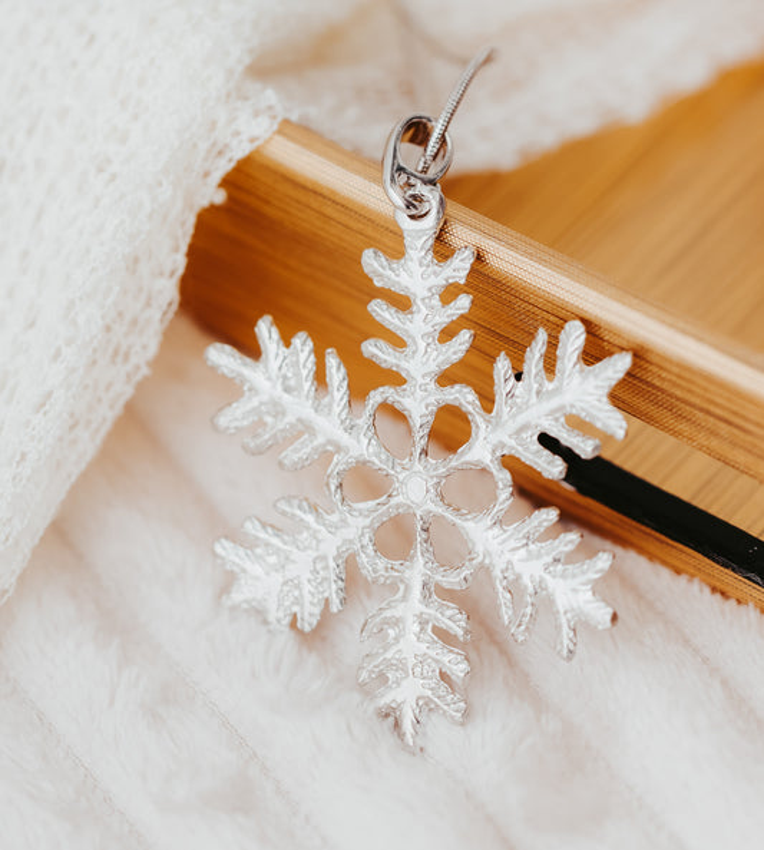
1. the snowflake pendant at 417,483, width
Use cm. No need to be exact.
3 centimeters
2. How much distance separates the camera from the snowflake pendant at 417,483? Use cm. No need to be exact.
12 centimeters
